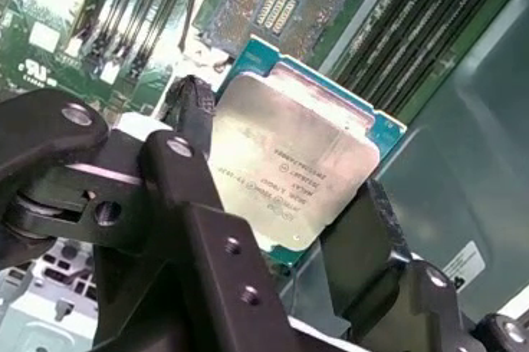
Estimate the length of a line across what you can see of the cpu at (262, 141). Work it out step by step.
Real size: about 4.3 cm
Opposite edges: (214, 112), (351, 197)
Size in the image = sqrt((351 - 214)^2 + (197 - 112)^2) = 161 px
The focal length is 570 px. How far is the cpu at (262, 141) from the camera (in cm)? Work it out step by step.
Depth = focal length * real size / size in the image = 570 * 4.3 / 161 = 15.2 cm
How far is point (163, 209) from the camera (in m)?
0.097
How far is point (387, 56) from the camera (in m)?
0.280
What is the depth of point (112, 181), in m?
0.104
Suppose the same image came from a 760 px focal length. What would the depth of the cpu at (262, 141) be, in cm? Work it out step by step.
Depth = focal length * real size / size in the image = 760 * 4.3 / 161 = 20.3 cm
